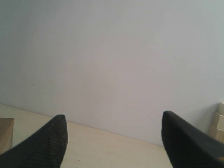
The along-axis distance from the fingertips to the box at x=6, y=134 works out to 23 centimeters.
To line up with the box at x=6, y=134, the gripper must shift left.
